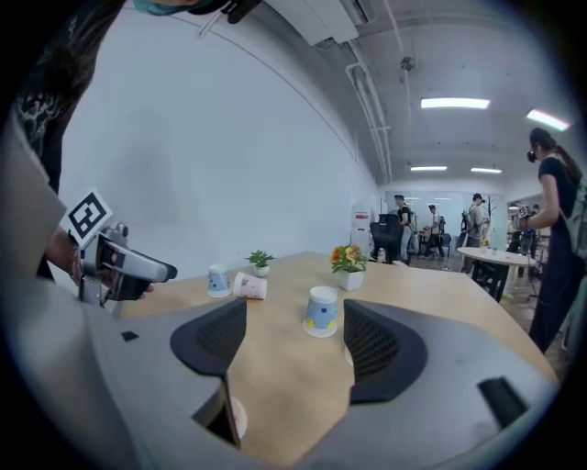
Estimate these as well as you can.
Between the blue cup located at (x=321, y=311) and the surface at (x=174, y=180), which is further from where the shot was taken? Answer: The surface at (x=174, y=180)
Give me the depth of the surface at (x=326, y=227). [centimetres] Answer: 141.6 cm
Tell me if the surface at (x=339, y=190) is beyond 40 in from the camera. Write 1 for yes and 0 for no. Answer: 1
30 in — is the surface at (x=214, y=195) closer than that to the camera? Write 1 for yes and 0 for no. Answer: 1
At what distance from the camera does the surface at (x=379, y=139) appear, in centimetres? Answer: 233.3 cm
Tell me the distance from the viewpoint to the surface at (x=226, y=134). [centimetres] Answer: 55.5 cm
